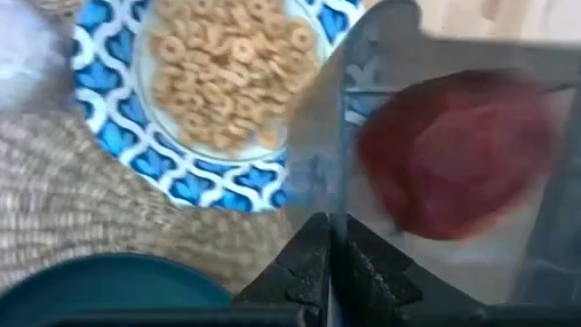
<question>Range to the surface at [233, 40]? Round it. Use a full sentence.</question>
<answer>The distance from the camera to the surface at [233, 40] comes out to 25cm.</answer>
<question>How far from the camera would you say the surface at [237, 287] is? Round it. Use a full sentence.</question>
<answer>The depth of the surface at [237, 287] is 28cm.</answer>
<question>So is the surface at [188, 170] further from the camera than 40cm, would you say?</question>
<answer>no</answer>
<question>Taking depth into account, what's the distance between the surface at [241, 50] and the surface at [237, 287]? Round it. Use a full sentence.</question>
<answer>The surface at [241, 50] and the surface at [237, 287] are 17cm apart.</answer>
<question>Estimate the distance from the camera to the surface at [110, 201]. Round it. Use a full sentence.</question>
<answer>The depth at the surface at [110, 201] is 26cm.</answer>
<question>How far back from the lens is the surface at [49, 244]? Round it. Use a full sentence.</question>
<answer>From where the picture was taken, the surface at [49, 244] is about 25cm away.</answer>
